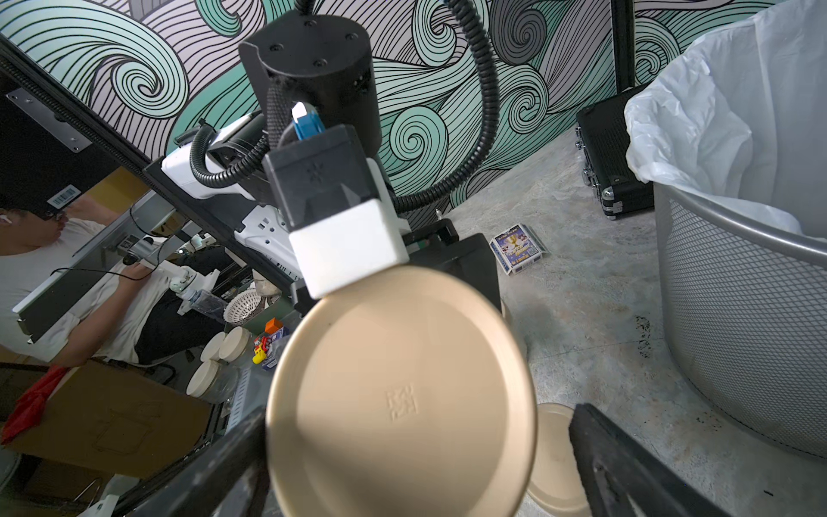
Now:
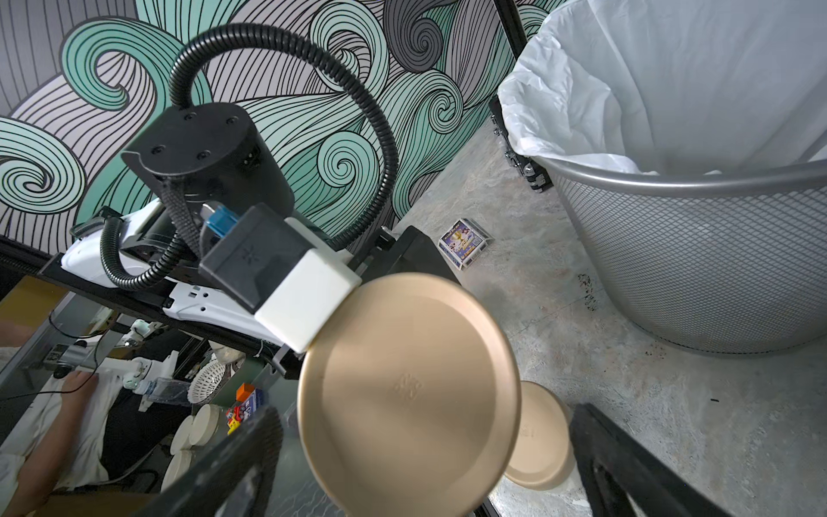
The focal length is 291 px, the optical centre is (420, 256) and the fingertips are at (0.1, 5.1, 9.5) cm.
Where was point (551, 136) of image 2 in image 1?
[679, 167]
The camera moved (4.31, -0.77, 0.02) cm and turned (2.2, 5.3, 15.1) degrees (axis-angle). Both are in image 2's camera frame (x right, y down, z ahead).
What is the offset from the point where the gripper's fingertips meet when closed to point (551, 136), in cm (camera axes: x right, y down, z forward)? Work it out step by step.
Match in image 1: (679, 167)
Lens distortion: small
Corrected for the turn = (679, 167) rotated by (-2.2, -5.3, -15.1) degrees = (604, 129)
Shift in x = 604 - 551 = 53 px
Pixels from centre = 604 - 420 = 184 px
Depth = (focal length * move right - pixels from centre * move ahead) / shift = (291 * 4.31 - 184 * 0.02) / 53 = (1254.21 - 3.68) / 53 = 1250.53 / 53 = 23.6 cm
Right of the camera: about 10.5 cm
Down from the camera: about -9.1 cm
Offset = (right, down, depth) - fingertips = (10.5, -9.1, 23.6) - (0.1, 5.1, 9.5) = (10.4, -14.2, 14.1) cm
Between the fingers? no
